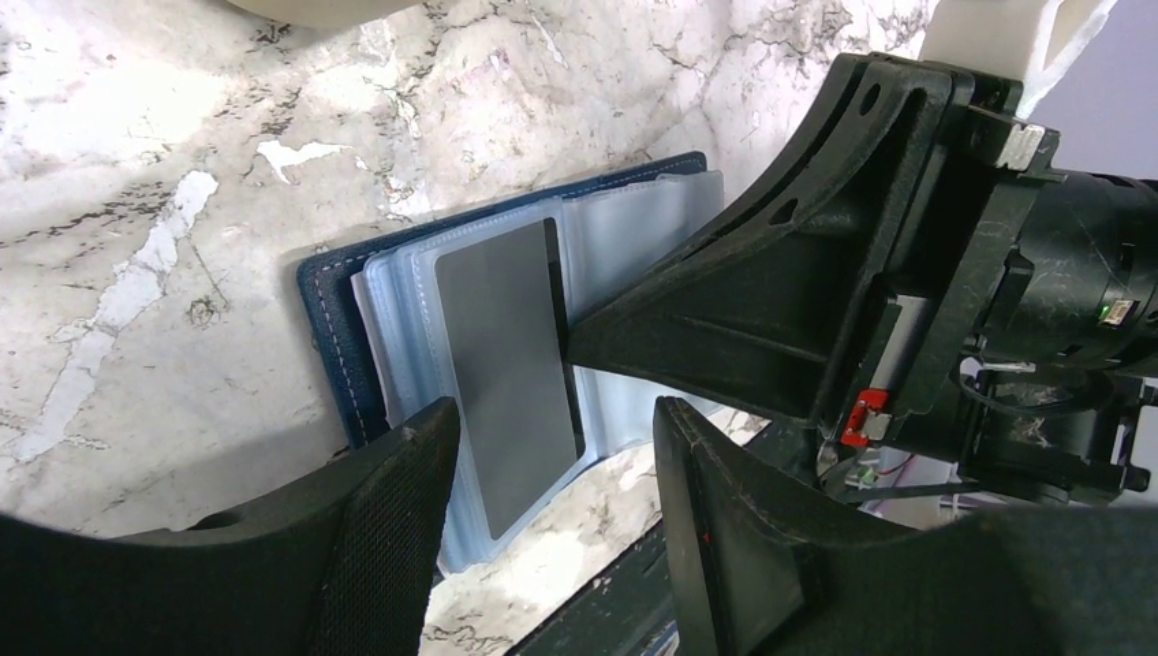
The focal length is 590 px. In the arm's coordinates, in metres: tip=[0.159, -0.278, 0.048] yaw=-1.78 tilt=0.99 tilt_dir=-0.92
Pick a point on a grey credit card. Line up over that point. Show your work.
Grey credit card: at (504, 371)
Where the gripper would land: (487, 387)
Gap right in the image ≈ 0.008 m
Gap up in the image ≈ 0.003 m
Image right, in the arm's axes = (cos(yaw), sin(yaw)) = (cos(-1.78), sin(-1.78)) = (-0.208, -0.978)
Image up, in the arm's axes = (-sin(yaw), cos(yaw)) = (0.978, -0.208)
Move = gap right × image right + gap up × image up = 0.008 × (-0.208, -0.978) + 0.003 × (0.978, -0.208) = (0.001, -0.008) m
Goal = tip + move = (0.159, -0.278) + (0.001, -0.008) = (0.160, -0.286) m
Length of the move = √(0.001² + (-0.008)²) = 0.008 m
Lined up already (within 0.02 m)? 0.008 < 0.02, so yes
